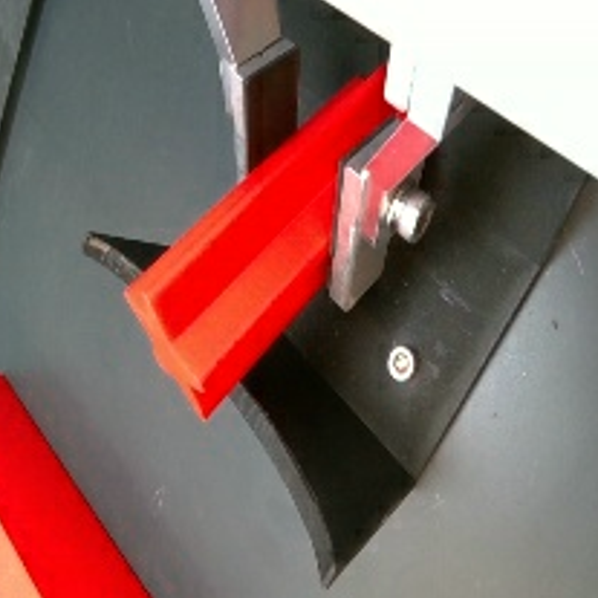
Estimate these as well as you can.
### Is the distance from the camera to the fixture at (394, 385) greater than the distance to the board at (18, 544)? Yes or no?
no

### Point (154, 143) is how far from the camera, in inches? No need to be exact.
about 10 in

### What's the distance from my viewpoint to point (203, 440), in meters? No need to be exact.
about 0.23 m

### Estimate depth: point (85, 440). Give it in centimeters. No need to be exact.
about 28 cm

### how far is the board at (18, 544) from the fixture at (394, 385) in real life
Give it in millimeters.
about 209 mm

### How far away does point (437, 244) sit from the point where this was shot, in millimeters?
about 166 mm

